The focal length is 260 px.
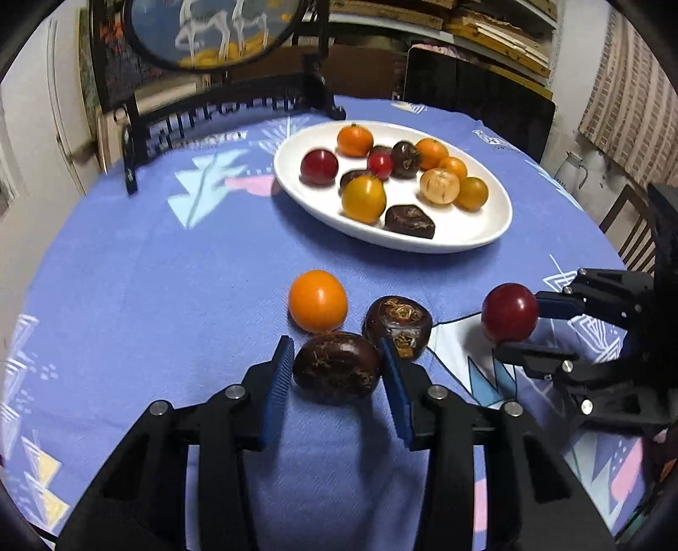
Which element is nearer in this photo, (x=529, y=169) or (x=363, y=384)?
(x=363, y=384)

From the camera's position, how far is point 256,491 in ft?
0.319

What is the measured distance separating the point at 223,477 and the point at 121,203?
355 millimetres

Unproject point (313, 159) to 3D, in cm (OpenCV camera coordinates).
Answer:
(-2.0, -11.2, 22.6)

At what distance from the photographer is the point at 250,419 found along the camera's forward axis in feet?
0.224

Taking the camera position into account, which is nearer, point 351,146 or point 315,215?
point 315,215

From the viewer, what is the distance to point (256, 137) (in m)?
0.351

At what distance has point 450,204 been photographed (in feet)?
0.824

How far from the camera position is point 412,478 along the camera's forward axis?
106 millimetres

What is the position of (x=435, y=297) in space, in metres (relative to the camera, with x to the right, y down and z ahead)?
(0.075, 0.014, 0.185)

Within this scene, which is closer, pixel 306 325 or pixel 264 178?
pixel 306 325

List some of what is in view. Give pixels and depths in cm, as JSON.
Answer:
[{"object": "white plate", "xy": [487, 237], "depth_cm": 18.0}, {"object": "blue tablecloth", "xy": [126, 296], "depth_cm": 16.3}]

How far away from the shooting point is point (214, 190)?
25.3cm

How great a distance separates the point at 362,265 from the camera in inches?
7.84

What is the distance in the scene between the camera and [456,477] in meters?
0.043

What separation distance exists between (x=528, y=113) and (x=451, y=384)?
1851 millimetres

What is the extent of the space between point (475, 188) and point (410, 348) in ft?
0.615

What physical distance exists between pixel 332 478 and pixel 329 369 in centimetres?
6.6
